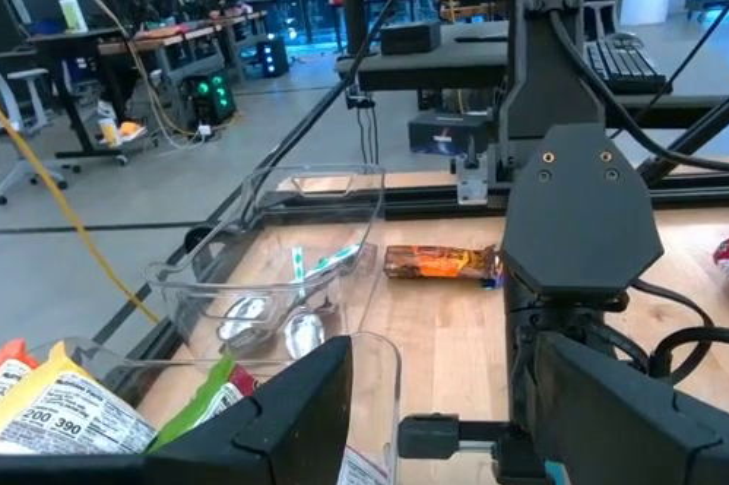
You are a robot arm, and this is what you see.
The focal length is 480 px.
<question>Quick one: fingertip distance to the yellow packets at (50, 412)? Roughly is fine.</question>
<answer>0.25 m</answer>
